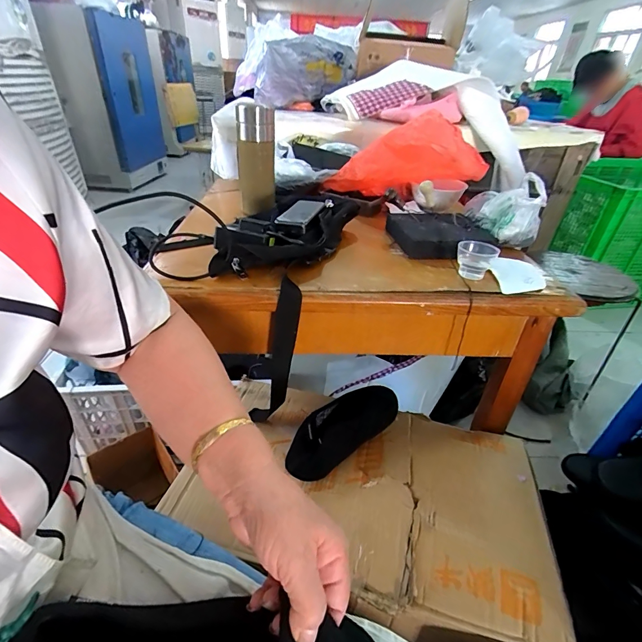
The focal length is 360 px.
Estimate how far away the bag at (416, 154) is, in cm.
74.9
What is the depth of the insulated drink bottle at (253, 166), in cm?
67.6
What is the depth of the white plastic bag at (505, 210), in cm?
64.2
